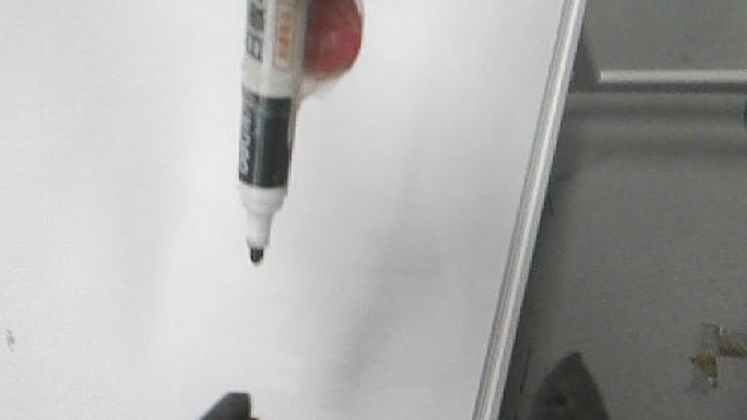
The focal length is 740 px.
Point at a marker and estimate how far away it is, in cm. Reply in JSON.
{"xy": [275, 27], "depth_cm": 17.9}
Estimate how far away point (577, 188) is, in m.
1.284
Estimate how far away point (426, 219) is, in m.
0.420
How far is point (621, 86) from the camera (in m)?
1.242
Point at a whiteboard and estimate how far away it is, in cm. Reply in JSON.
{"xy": [95, 306], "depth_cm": 32.3}
